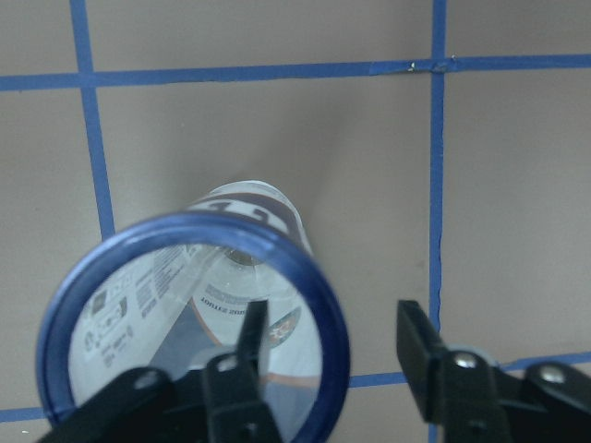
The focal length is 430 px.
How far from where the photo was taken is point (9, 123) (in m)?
0.288

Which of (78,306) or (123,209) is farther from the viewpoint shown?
(123,209)

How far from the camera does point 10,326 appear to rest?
311mm

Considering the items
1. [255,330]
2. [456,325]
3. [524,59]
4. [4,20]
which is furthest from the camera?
[456,325]

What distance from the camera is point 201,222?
0.441 ft

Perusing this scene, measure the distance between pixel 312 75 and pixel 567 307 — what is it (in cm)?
27.5

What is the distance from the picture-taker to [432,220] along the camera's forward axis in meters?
0.327

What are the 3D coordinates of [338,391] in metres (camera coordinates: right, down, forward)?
(0.012, 0.056, 0.141)

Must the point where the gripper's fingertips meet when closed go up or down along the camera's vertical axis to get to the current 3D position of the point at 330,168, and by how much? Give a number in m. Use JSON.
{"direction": "up", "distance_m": 0.076}

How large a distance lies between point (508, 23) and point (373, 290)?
217 mm

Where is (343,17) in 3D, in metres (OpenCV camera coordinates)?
(0.027, -0.139, 0.297)

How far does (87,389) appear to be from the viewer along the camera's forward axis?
138 mm

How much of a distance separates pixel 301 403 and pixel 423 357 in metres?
0.047

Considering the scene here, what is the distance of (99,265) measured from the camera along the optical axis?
133mm

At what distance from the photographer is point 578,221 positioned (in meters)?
0.338

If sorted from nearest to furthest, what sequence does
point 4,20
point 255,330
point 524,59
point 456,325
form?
point 255,330 < point 4,20 < point 524,59 < point 456,325

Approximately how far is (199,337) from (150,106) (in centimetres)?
17.4

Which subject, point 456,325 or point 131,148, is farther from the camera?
point 456,325

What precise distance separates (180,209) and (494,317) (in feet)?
0.846

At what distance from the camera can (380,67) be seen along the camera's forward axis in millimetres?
305

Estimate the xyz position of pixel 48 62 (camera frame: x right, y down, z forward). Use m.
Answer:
(-0.168, -0.104, 0.284)

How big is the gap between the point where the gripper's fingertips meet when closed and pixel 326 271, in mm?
166

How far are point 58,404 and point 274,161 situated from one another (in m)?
0.207

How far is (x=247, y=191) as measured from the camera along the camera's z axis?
264 mm

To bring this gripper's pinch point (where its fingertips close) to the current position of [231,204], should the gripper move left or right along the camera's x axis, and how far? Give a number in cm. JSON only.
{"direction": "left", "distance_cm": 3.8}

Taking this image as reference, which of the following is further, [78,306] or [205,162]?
[205,162]

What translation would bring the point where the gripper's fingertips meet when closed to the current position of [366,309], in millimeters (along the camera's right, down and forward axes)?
(37, 31, 174)
